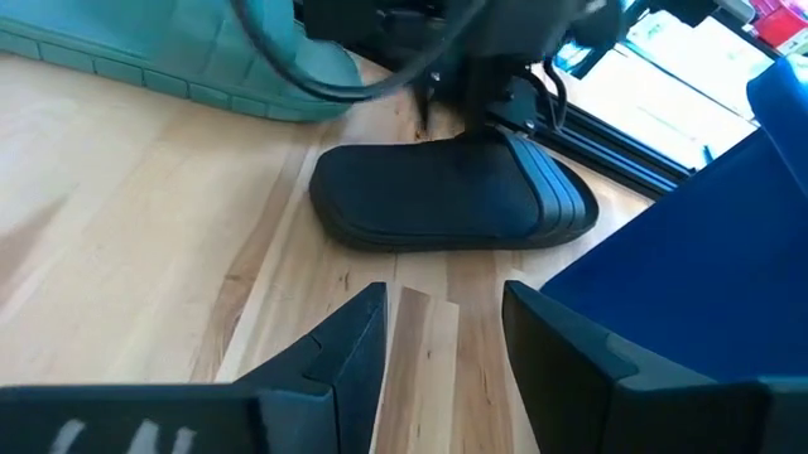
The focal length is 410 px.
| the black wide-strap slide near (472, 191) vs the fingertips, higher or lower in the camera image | Higher |
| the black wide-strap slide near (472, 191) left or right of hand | Right |
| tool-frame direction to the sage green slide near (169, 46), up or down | Up |
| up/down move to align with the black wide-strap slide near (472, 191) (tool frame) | Down by 31 mm |
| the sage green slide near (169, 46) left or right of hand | Left |
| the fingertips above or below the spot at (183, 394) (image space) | Above |
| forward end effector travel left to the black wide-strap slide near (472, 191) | 223 mm |
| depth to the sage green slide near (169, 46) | 283 mm |
